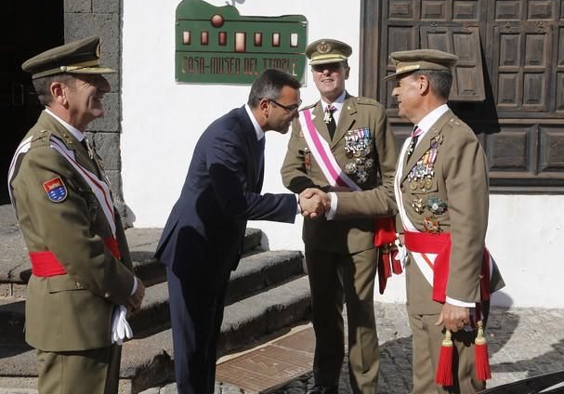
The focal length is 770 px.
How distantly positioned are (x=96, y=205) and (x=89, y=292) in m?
0.33

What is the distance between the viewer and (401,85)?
3618 millimetres

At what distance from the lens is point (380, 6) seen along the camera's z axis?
6864 mm

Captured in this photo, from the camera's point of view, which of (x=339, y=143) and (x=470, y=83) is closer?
(x=339, y=143)

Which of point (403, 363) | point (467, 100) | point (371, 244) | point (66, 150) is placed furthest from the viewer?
point (467, 100)

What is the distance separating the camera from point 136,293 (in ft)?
9.97

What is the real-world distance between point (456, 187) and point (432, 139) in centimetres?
28

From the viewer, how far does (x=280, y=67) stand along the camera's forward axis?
691 centimetres

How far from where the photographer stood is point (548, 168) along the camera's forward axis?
6.94 meters

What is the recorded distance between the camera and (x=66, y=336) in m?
2.85

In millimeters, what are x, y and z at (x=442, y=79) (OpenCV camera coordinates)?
(738, -540, 3553)

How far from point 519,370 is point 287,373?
5.37 ft

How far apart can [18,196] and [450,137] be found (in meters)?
1.82

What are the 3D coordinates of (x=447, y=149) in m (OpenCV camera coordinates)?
(0.72, -0.21, 3.38)

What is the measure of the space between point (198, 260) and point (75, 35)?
3.66 meters

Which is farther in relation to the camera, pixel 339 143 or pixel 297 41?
pixel 297 41

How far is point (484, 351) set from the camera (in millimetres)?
3313

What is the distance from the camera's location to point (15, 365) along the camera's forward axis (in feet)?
15.4

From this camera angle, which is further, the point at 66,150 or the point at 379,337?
the point at 379,337

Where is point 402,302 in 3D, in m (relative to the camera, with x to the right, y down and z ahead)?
(1.10, 0.96, 7.03)

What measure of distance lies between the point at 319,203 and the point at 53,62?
1.64m

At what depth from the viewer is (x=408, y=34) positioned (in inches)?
271

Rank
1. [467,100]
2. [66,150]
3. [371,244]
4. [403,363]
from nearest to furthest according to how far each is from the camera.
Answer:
[66,150]
[371,244]
[403,363]
[467,100]
